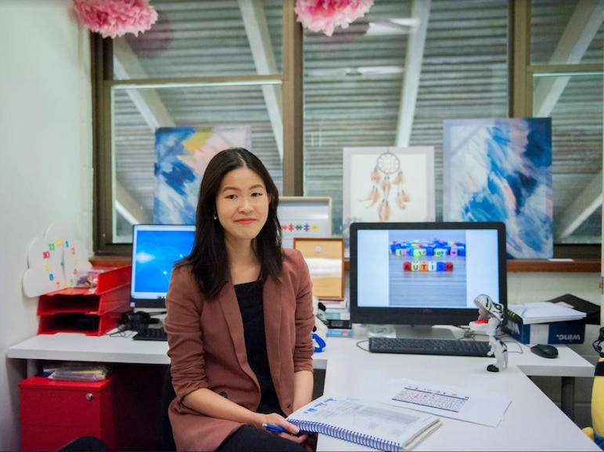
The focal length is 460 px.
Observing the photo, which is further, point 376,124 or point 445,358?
point 376,124

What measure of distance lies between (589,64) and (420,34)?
864mm

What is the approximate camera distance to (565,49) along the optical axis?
2.42 metres

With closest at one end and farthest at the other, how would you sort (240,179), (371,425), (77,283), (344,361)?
(371,425)
(240,179)
(344,361)
(77,283)

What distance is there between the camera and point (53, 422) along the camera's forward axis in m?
1.75

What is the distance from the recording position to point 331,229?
7.73ft

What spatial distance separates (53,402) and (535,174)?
2365 millimetres

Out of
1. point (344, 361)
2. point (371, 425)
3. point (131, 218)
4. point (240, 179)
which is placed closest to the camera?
point (371, 425)

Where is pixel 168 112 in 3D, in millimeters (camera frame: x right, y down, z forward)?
(-773, -658, 2631)

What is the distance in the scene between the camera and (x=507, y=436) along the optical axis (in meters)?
1.05

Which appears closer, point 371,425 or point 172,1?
point 371,425

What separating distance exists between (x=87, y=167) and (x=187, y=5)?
110 centimetres

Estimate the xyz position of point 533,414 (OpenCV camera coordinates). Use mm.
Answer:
(580, 474, 1173)

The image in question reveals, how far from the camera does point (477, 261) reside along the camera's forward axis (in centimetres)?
186

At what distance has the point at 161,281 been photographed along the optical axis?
6.91 ft

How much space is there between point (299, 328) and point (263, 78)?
59.9 inches

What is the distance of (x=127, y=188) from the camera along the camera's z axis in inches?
104

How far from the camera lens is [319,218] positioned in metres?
2.33

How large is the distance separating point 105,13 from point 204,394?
1.96 metres

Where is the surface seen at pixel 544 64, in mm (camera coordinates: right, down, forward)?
(1227, -822, 2373)

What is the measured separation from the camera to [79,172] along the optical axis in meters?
2.36

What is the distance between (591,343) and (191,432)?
1.81 m
